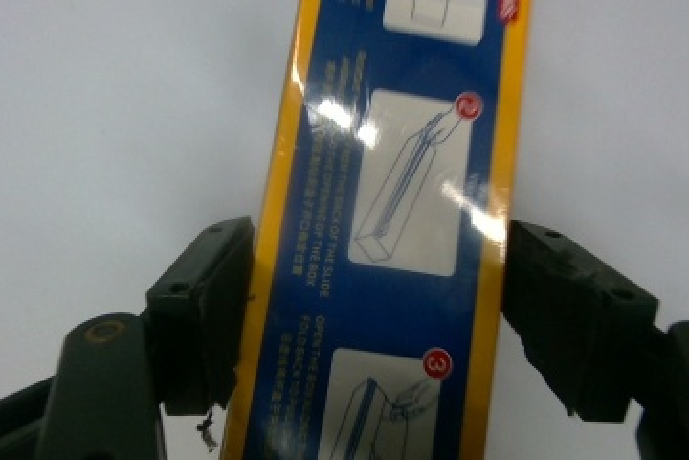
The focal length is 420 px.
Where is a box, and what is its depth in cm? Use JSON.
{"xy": [362, 368], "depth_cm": 7.5}
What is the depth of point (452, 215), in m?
0.077
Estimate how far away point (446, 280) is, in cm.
7.7
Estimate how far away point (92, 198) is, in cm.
13.6
